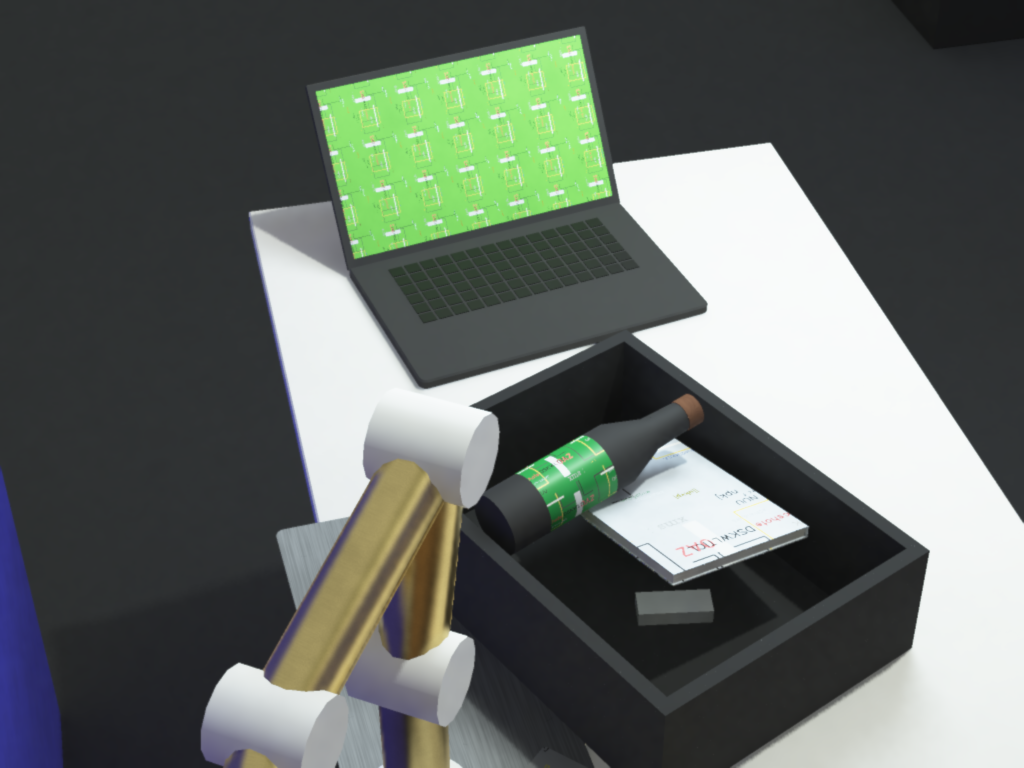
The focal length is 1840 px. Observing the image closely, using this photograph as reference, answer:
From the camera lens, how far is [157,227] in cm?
366.1

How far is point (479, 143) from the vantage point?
212.9 centimetres

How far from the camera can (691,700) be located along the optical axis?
56.58 inches

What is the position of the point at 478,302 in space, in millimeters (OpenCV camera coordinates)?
(-37, -90, 2036)

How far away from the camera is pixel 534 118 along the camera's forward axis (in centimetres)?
214.9

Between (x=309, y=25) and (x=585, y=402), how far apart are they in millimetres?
2718

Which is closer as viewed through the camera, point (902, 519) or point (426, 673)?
point (426, 673)

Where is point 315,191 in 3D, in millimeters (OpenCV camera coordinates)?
(-403, -394, 3760)

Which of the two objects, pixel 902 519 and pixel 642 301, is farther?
pixel 642 301

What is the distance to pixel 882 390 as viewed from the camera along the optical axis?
1929 millimetres

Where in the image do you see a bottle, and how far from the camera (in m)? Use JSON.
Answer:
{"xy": [579, 475], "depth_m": 1.612}

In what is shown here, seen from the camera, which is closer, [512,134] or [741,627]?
[741,627]

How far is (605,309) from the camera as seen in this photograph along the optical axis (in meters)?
2.025

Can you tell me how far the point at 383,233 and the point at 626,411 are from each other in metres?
0.415

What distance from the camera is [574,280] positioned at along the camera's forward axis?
2.067 m

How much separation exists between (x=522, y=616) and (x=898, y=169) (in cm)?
246.9

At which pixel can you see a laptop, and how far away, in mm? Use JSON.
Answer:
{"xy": [489, 209], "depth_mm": 2140}

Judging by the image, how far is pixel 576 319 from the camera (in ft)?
6.598

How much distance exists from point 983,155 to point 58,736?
2278 millimetres
